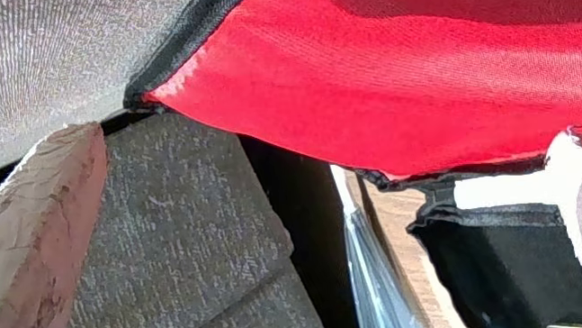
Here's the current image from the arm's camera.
From the camera's point of view, is pixel x=124, y=194 more than 1 m away? Answer: No.
What's the distance from my viewpoint to pixel x=210, y=248? Answer: About 0.686 m.
Depth ordering question: pixel x=315, y=234 in front of pixel x=191, y=321 relative to the camera? Answer: No.
Camera-to-pixel x=129, y=296 range? Answer: About 0.644 m.
what depth is pixel x=419, y=302 at Answer: About 0.736 m.
